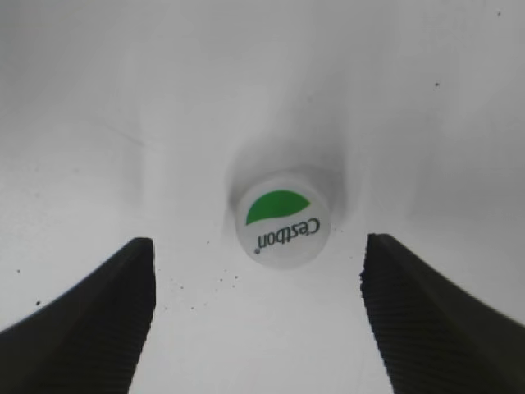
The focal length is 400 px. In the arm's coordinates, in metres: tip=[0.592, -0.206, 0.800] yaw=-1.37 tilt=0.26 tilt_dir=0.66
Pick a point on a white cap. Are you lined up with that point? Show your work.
White cap: at (283, 222)
Spot straight below the gripper: (262, 257)
Error right in the picture ≈ 0.007 m
Error up in the picture ≈ 0.013 m
Picture right, in the arm's axes = (cos(yaw), sin(yaw)) = (cos(-1.37), sin(-1.37)) = (0.199, -0.980)
Picture up, in the arm's axes = (-sin(yaw), cos(yaw)) = (0.980, 0.199)
Move = error right * picture right + error up * picture up = 0.007 * (0.199, -0.980) + 0.013 * (0.980, 0.199) = (0.014, -0.004) m
Target = tip + move = (0.592, -0.206) + (0.014, -0.004) = (0.606, -0.210) m
Length of the move = sqrt(0.014^2 + (-0.004)^2) = 0.015 m
Lined up (within 0.02 m)? 0.015 < 0.02, so yes
